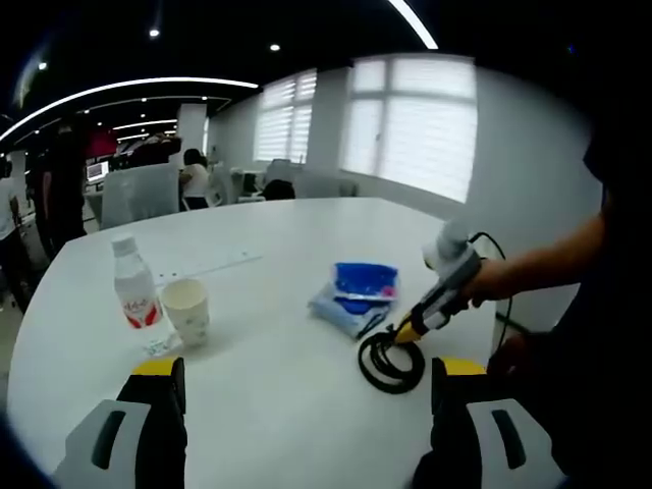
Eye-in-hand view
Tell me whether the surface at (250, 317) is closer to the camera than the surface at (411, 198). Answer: Yes
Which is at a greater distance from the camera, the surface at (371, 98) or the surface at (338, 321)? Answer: surface at (371, 98)
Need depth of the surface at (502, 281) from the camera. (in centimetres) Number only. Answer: 21.1
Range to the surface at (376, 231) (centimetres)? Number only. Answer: 75.3
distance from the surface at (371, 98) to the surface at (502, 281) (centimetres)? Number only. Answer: 262.3
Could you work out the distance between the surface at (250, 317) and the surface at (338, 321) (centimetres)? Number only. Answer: 14.8
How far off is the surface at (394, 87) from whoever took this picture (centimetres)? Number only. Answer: 177.7
